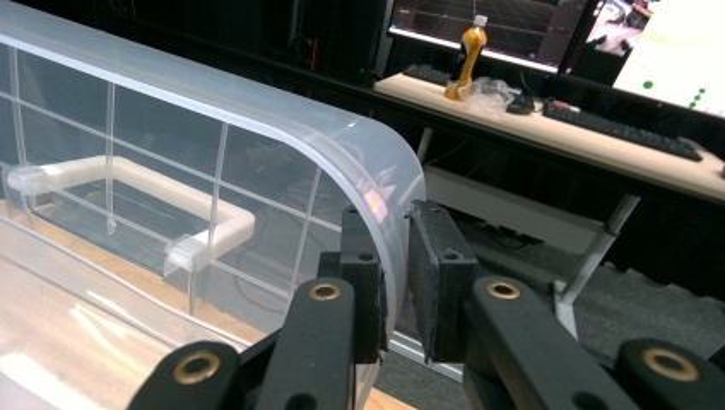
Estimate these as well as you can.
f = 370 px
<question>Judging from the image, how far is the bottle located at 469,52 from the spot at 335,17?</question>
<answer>0.86 m</answer>
